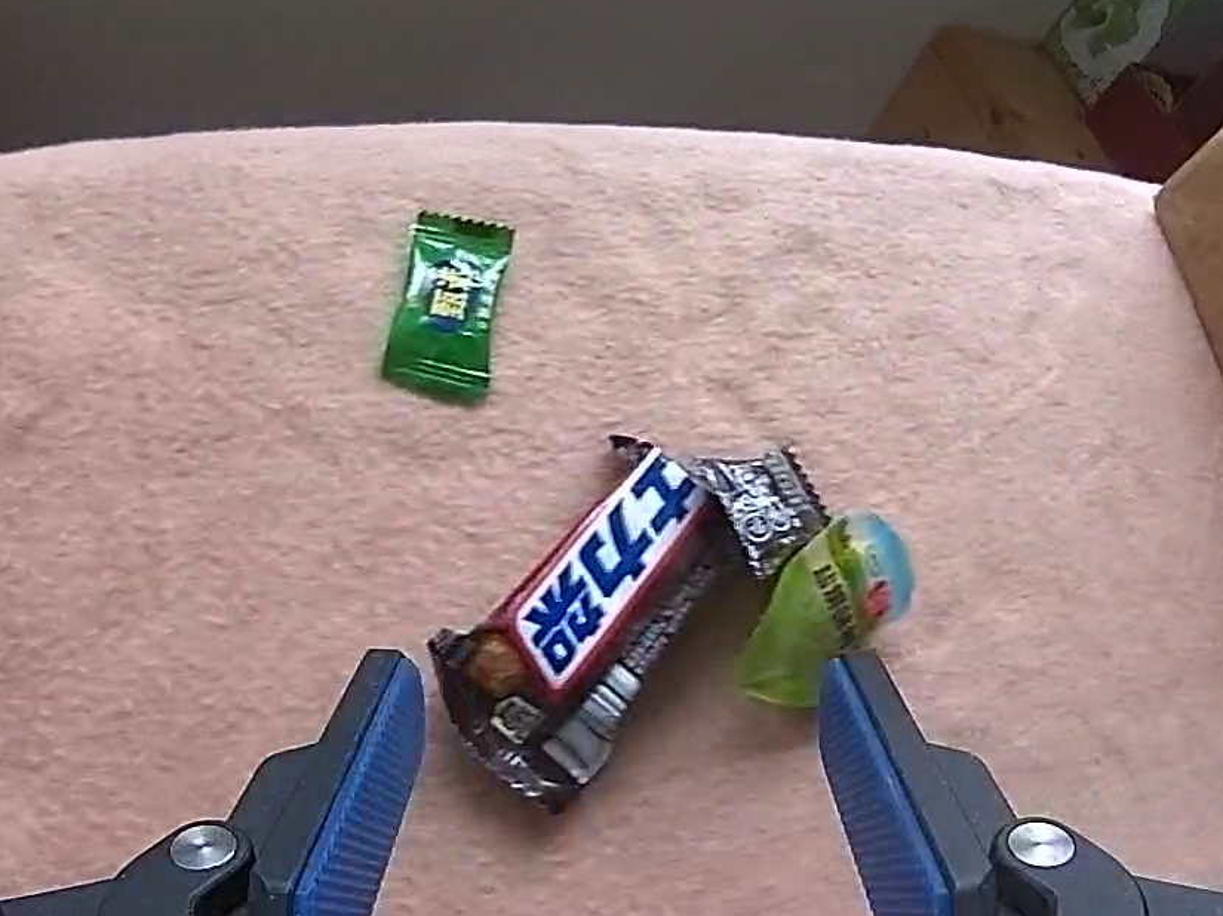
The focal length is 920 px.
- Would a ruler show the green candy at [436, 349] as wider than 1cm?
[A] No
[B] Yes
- [B]
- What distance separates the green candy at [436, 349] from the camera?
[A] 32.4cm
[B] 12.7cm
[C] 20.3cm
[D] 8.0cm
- [C]
